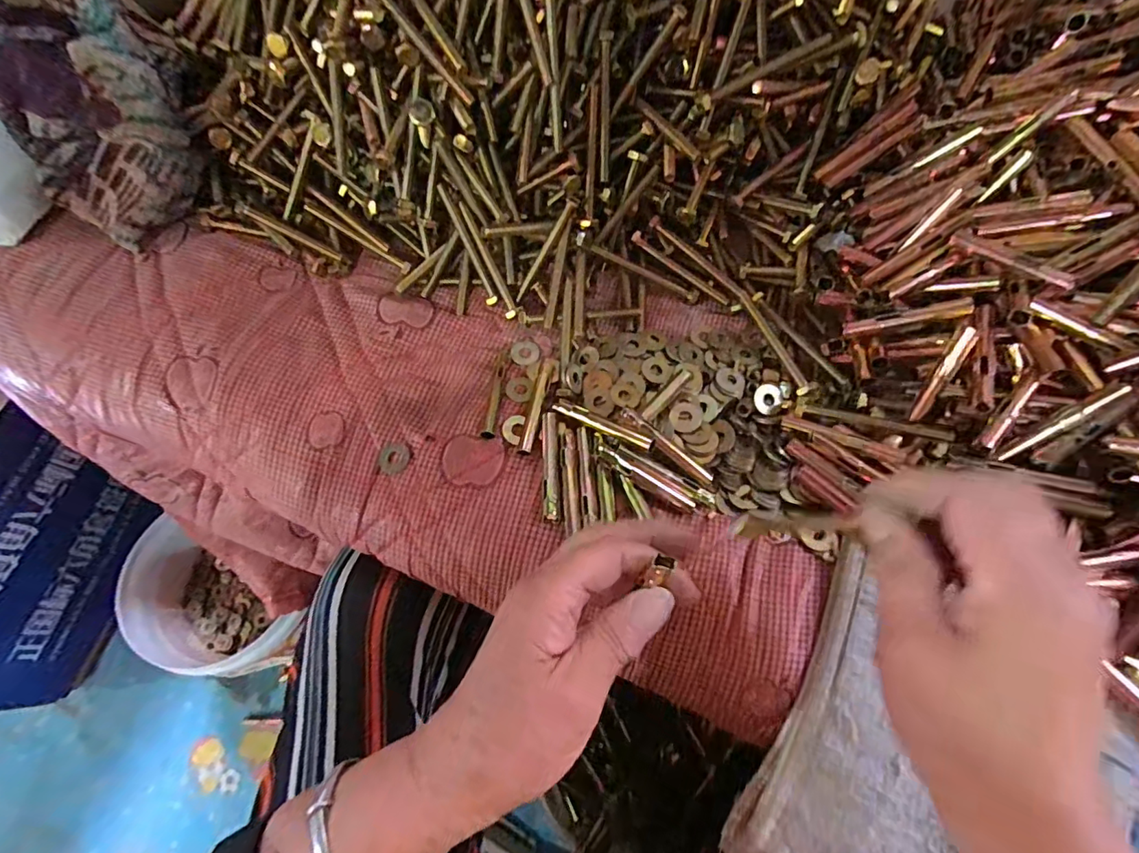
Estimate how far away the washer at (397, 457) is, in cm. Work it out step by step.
Edge pixels: (378, 458), (411, 458)
Physical size ≈ 2.1 cm
Size in pixels = 411 − 378 = 33 px
Focal length ≈ 530 px
Distance from the camera = focal length × physical size / size in pixels = 530 × 2.1 / 33 = 33.7 cm
